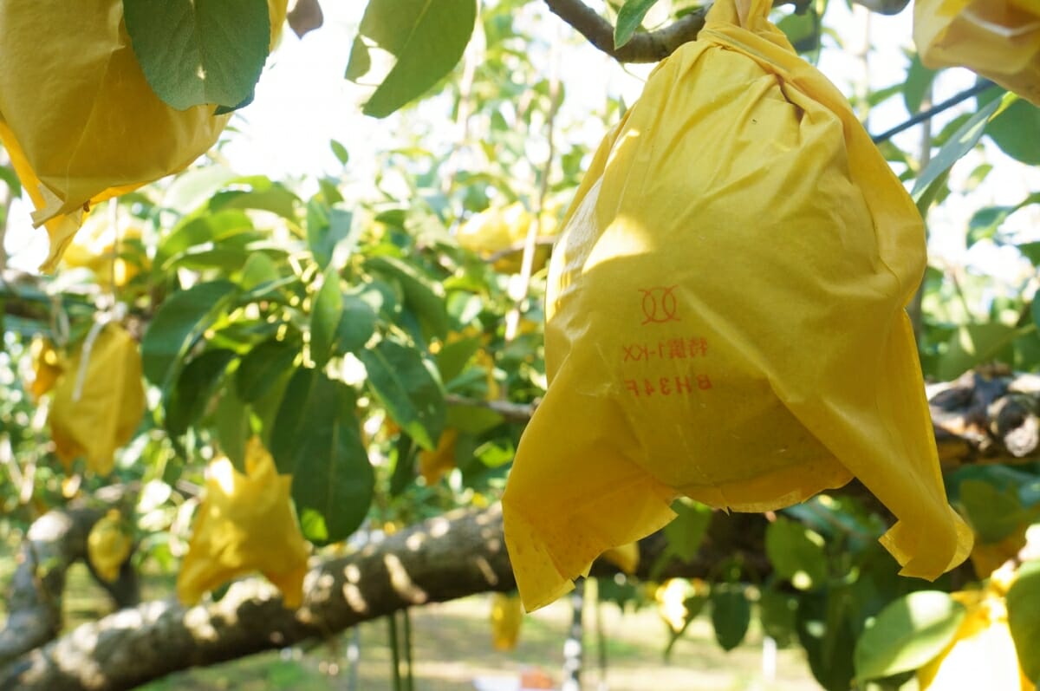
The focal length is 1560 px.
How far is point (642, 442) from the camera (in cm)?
95.3
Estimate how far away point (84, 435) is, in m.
1.702
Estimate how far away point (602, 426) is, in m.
0.955
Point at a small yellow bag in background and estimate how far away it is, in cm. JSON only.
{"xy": [98, 400], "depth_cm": 171.4}
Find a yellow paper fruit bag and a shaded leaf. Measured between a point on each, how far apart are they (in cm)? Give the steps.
Yellow paper fruit bag: pixel (245, 531), depth ≈ 162.0 cm
Shaded leaf: pixel (906, 634), depth ≈ 136.1 cm
Gap across the image ≈ 62.4 cm
Depth gap = 162.0 - 136.1 = 25.9 cm
Total distance = sqrt(gap across the image^2 + depth gap^2) = sqrt(62.4^2 + 25.9^2) = 67.6 cm
